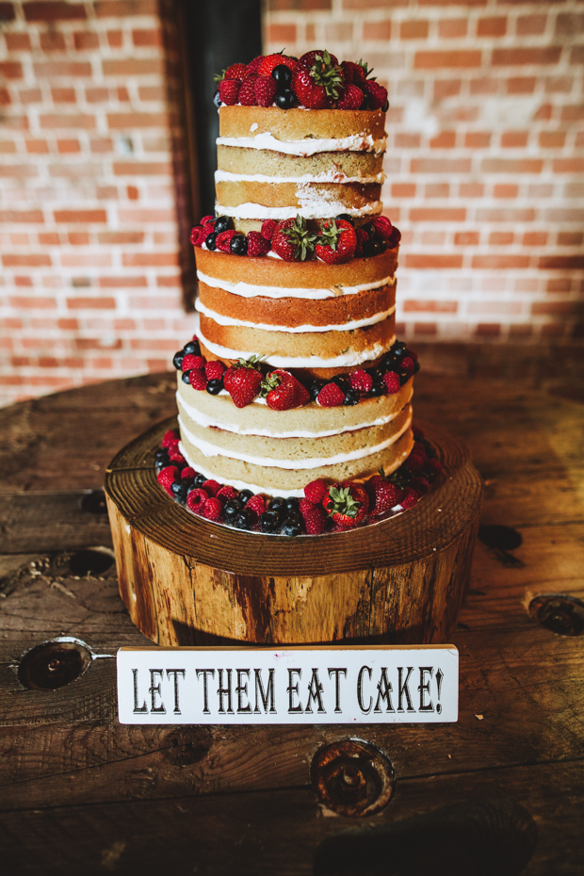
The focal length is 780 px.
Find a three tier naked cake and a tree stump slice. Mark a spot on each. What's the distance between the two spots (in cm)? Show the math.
Three tier naked cake: at (296, 315), depth ≈ 70.6 cm
Tree stump slice: at (292, 571), depth ≈ 68.7 cm
Offset across the image ≈ 23.0 cm
Depth offset = 70.6 - 68.7 = 1.9 cm
Straight-line distance = sqrt(offset across the image^2 + depth offset^2) = sqrt(23.0^2 + 1.9^2) = 23.1 cm
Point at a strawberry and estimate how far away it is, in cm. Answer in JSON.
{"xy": [243, 381], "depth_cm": 70.3}
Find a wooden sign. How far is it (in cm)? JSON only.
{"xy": [289, 685], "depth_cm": 66.2}
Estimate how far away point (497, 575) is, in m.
0.835
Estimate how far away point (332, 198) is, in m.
0.698
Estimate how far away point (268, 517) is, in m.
0.736
